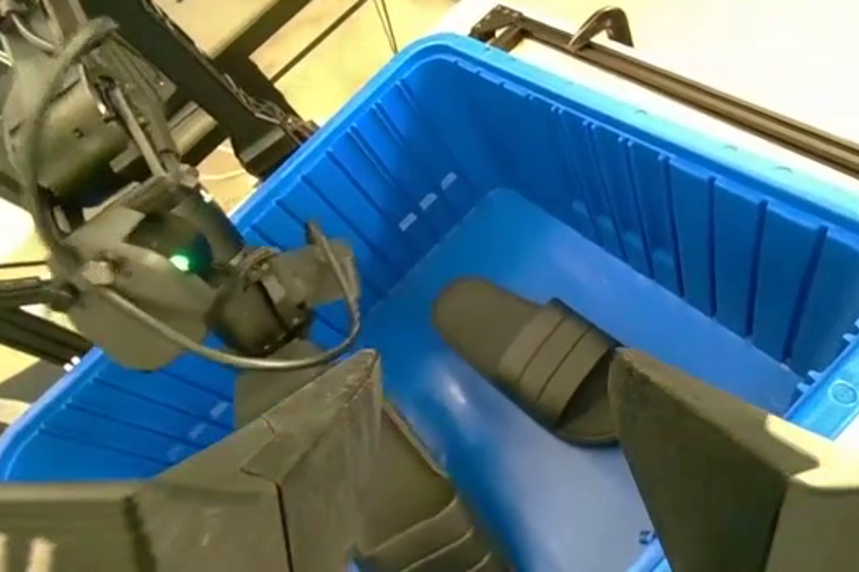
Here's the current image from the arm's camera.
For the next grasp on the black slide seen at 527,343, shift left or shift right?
right
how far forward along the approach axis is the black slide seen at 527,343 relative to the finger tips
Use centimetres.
approximately 32.2 cm
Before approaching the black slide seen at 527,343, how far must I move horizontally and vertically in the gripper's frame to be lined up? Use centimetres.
right: 5.5 cm; down: 16.1 cm
